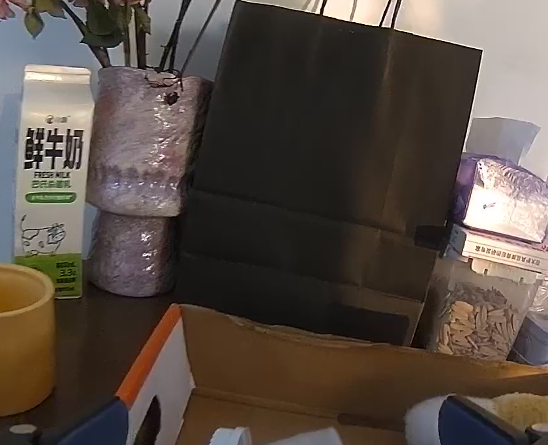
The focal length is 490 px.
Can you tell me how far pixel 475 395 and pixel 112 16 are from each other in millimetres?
480

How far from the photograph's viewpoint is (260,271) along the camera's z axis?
0.490m

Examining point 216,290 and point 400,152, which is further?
point 216,290

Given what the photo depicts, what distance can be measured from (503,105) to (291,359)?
422 mm

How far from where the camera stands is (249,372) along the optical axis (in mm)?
343

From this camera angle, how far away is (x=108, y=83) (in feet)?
1.502

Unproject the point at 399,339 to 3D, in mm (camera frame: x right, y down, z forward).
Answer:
(131, 121, 485)

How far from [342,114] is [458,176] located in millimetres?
130

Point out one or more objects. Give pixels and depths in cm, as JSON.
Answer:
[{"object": "open cardboard box", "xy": [353, 366], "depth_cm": 33.8}, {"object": "milk carton", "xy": [52, 184], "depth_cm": 43.5}, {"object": "black paper bag", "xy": [326, 170], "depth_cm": 47.2}]

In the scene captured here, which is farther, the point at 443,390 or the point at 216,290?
the point at 216,290

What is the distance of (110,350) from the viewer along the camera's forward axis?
0.393 m

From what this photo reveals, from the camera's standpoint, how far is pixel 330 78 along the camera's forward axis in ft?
1.510

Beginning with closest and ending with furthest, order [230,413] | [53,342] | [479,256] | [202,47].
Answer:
[53,342], [230,413], [479,256], [202,47]

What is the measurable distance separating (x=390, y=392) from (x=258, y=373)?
10.0 cm

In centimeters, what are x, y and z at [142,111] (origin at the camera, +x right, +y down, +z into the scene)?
(-12.8, -11.0, 45.7)

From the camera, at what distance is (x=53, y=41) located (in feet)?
1.863

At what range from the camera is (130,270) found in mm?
505

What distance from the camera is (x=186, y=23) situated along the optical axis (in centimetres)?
53.6
